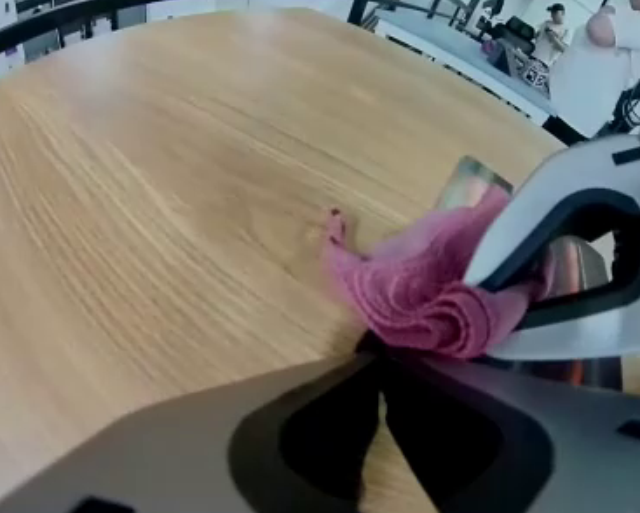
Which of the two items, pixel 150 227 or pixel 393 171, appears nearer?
pixel 150 227

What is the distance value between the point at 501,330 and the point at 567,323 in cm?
3.0

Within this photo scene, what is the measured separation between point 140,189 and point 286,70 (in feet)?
0.672

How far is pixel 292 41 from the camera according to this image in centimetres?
30.6

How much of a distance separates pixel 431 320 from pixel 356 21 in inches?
48.71

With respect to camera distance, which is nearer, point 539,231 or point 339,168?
point 539,231

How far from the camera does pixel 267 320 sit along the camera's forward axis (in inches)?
4.58

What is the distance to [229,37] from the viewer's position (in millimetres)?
274

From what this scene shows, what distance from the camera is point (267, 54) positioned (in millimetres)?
262

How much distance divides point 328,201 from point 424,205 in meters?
0.071

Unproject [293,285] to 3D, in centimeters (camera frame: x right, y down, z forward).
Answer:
(-1.2, 1.4, 12.7)

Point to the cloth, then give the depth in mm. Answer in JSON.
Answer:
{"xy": [428, 290], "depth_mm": 108}

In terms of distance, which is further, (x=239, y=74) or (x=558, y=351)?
(x=239, y=74)

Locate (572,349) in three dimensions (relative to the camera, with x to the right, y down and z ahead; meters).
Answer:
(0.097, 0.042, 0.074)

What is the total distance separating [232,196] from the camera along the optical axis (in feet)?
0.480

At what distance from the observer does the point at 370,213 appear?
0.159 m

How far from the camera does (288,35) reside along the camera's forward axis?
318 millimetres

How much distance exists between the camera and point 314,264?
0.134 m
